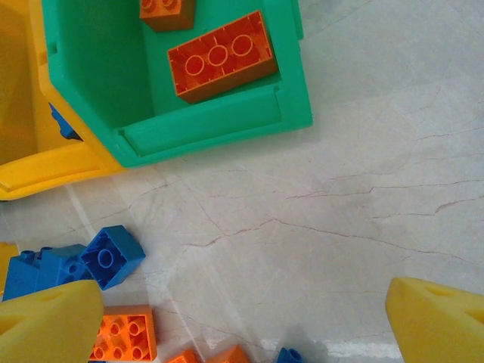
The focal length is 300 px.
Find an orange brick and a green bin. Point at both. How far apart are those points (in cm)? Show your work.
Orange brick: pixel (166, 12), depth ≈ 19.5 cm
Green bin: pixel (219, 121), depth ≈ 16.1 cm
Gap across the image ≈ 8.8 cm
Depth gap = 19.5 - 16.1 = 3.4 cm
Distance = √(gap across the image² + depth gap²) = √(8.8² + 3.4²) = 9.4 cm
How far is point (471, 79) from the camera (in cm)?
15.8
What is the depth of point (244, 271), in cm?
19.6
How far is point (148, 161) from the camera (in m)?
0.184
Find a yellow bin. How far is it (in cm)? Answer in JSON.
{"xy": [45, 169], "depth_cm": 20.4}
